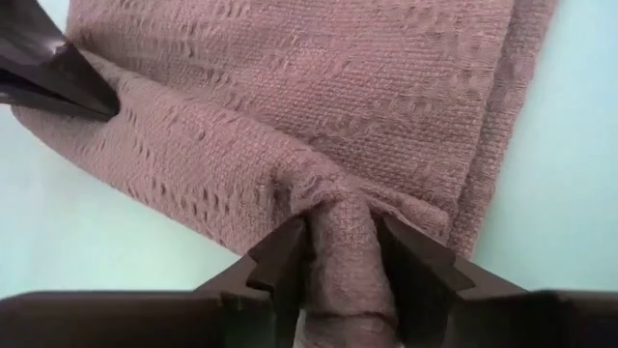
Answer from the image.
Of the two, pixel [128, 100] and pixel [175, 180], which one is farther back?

pixel [128, 100]

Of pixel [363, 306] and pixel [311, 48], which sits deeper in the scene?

pixel [311, 48]

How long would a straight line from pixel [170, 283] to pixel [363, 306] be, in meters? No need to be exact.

0.13

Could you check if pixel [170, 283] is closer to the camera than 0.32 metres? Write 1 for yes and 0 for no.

1

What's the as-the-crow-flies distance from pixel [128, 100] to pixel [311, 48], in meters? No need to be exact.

0.09

